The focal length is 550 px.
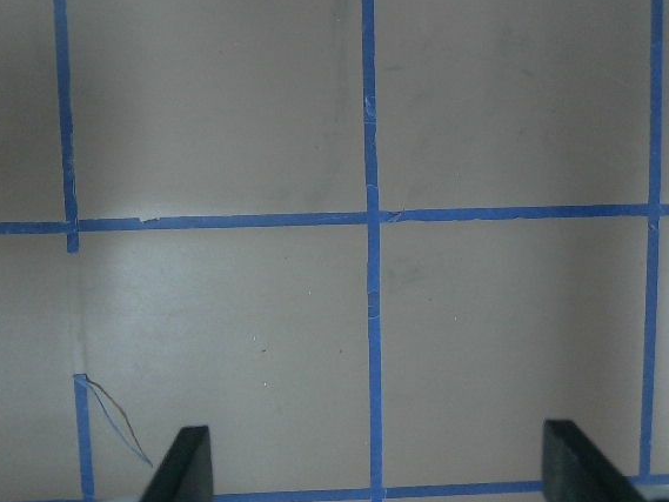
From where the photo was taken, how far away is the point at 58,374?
45.7 cm

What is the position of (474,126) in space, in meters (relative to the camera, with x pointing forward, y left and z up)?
(0.447, -0.115, 0.102)

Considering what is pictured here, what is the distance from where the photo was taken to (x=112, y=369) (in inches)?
18.04

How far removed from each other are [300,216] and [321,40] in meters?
0.142

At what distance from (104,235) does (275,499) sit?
26.7 centimetres

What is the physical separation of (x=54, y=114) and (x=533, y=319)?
1.402 ft

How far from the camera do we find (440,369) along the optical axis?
46.9cm

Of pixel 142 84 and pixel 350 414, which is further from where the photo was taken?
pixel 350 414

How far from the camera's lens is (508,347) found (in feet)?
1.538

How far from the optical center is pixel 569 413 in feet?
1.567

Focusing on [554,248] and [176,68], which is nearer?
[176,68]

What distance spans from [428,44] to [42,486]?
19.32 inches

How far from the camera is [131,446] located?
466 millimetres

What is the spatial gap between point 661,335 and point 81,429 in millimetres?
501

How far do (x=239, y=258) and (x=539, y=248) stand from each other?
251 millimetres

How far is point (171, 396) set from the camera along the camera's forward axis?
46.3cm

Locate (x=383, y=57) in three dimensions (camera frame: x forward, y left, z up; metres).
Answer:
(0.438, -0.040, 0.156)

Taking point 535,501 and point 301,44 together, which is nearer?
point 301,44

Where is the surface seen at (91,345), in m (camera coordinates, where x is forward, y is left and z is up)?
(0.455, 0.202, -0.078)

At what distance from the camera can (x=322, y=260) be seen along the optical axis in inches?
17.89

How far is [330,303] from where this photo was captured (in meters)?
0.459
